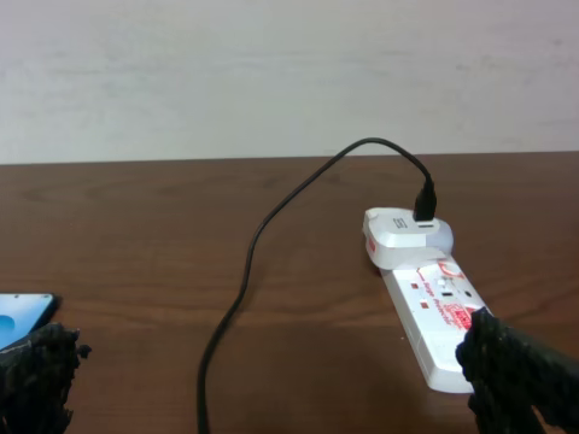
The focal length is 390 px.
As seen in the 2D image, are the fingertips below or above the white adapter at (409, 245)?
below

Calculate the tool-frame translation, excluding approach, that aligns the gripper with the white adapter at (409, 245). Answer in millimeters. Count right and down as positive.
[+123, +87]

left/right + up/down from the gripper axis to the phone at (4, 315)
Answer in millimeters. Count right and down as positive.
[-216, +141]

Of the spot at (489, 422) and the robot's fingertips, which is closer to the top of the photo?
the robot's fingertips

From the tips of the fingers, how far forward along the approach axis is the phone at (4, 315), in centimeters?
18.8

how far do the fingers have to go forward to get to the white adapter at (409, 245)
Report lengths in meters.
0.215

